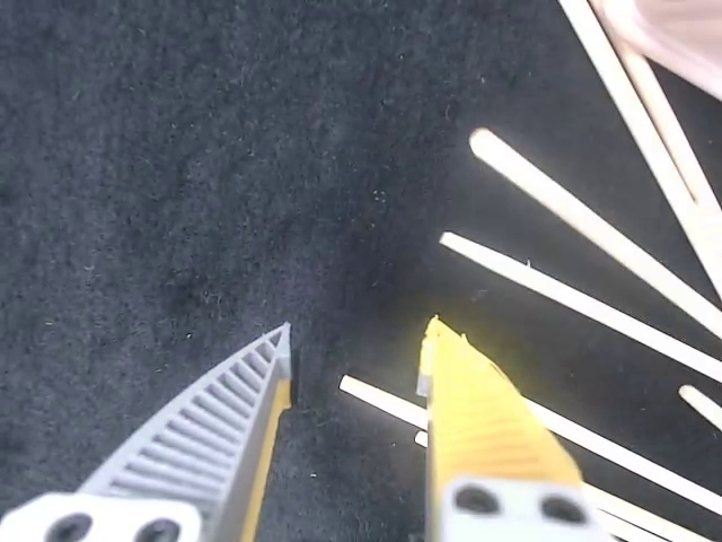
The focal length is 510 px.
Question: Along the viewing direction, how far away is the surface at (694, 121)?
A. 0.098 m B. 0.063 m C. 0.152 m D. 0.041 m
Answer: C. 0.152 m

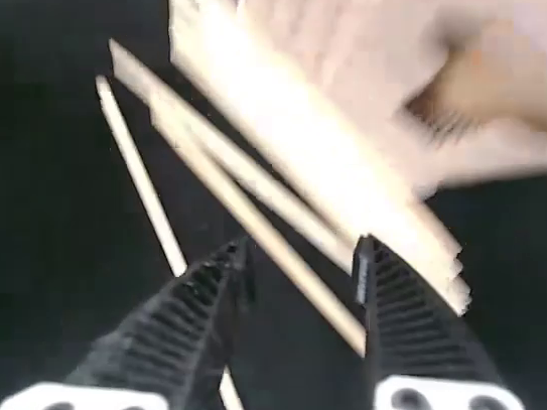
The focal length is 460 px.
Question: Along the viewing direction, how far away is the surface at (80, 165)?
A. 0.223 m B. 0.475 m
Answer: A. 0.223 m

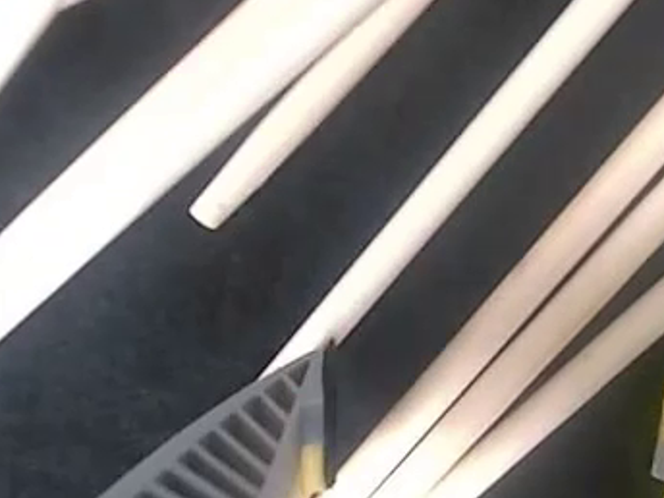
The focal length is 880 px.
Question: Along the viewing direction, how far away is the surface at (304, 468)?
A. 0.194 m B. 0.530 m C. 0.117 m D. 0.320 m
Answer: C. 0.117 m

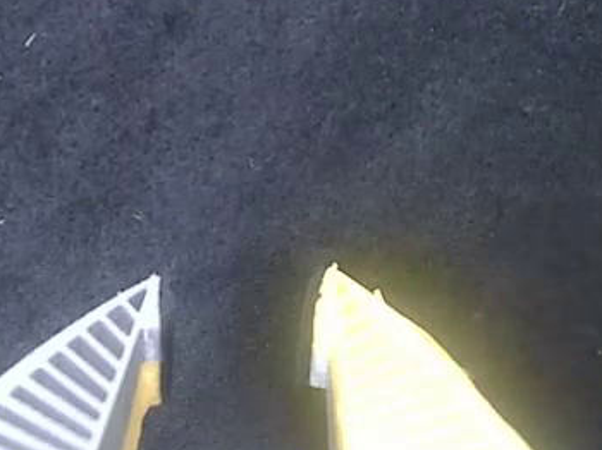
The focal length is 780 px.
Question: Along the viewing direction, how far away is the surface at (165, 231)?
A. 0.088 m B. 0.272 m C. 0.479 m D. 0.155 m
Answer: D. 0.155 m

